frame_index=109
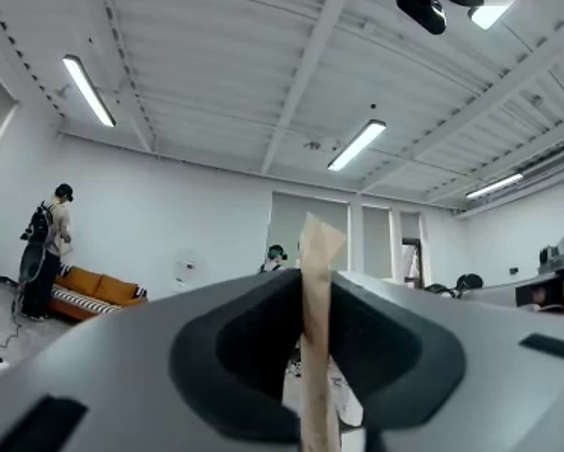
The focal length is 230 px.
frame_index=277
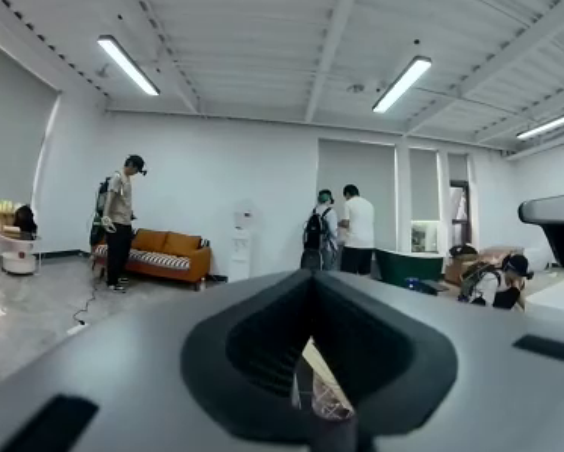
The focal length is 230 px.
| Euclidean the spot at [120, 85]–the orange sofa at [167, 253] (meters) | 2.78 |
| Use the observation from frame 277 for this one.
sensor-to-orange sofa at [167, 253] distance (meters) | 3.40 |
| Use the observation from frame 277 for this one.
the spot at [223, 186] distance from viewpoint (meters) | 3.64 |
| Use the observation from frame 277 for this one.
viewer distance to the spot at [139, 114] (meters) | 3.55 |
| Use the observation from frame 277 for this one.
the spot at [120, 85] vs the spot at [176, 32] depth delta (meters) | 1.14 |
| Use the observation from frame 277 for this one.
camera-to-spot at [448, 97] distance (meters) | 2.22 |
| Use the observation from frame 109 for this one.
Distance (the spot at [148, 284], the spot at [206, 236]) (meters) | 1.10 |
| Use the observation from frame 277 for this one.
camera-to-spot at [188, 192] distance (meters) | 3.63 |
